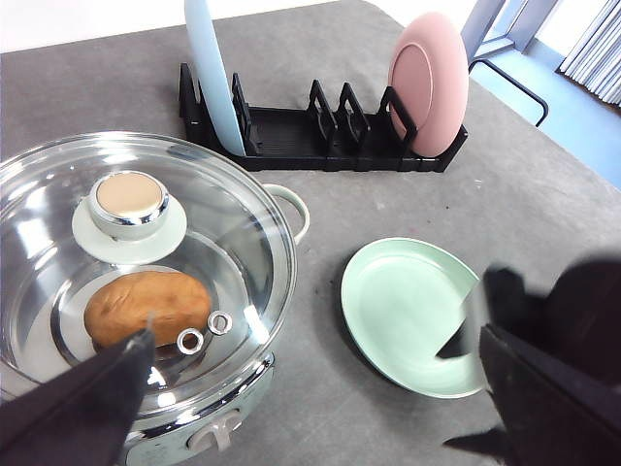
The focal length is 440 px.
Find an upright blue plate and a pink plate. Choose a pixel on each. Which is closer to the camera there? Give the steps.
Upright blue plate: at (209, 67), depth ≈ 45.0 cm
Pink plate: at (432, 82), depth ≈ 58.0 cm
Depths: 45.0 < 58.0
Answer: upright blue plate
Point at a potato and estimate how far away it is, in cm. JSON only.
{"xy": [147, 307], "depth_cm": 34.1}
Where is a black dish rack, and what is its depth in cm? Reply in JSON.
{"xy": [310, 147], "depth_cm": 66.2}
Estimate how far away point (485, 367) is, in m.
0.113
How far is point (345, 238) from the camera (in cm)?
57.7
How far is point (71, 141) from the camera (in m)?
0.362
